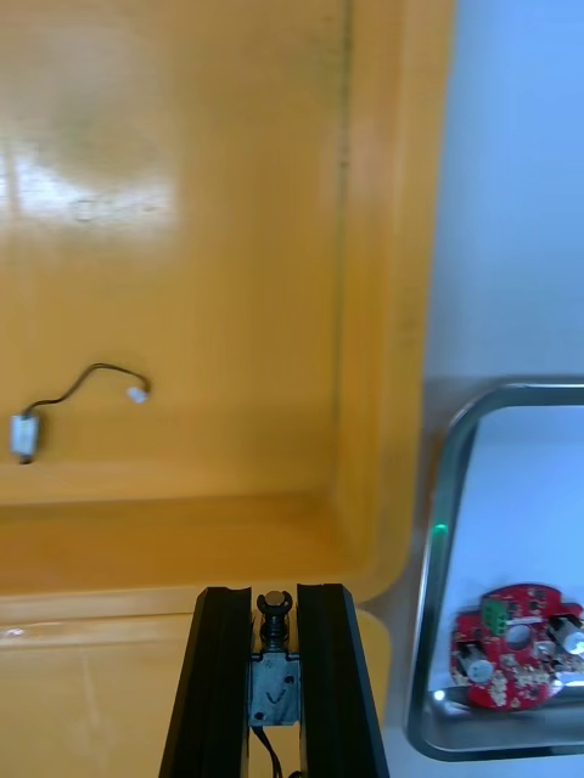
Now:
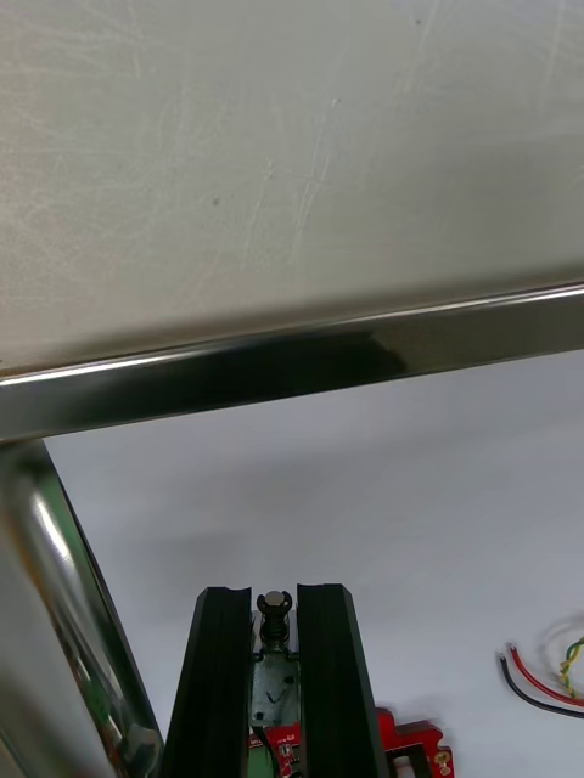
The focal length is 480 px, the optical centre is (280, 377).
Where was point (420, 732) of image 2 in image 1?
[573, 606]
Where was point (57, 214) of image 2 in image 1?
[512, 328]
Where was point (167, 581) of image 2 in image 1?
[490, 489]
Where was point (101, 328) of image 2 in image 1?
[509, 371]
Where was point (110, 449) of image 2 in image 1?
[498, 420]
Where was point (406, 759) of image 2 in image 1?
[566, 618]
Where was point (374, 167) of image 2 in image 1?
out of view
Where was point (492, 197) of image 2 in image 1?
out of view
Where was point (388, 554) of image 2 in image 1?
out of view
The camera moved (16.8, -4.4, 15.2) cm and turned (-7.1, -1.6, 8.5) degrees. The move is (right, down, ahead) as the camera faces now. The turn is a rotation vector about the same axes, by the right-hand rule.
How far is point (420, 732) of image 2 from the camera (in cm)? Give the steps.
Match in image 1: (573, 606)
Lens distortion: too large to triangulate
Estimated depth ≈ 16.5 cm
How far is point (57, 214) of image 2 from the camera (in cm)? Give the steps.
Match in image 1: (512, 328)
Lens distortion: small
Without the rotation = (512, 328) rotated by (7.1, 1.6, -8.5) degrees = (520, 229)
Shift in x = 520 - 57 = 463 px
Pixels from centre = 520 - 280 = 240 px
Depth = (focal length × move right - pixels from centre × move ahead) / shift = (480 × 16.8 - 240 × 15.2) / 463 = (8064 - 3648) / 463 = 4416 / 463 = 9.5 cm
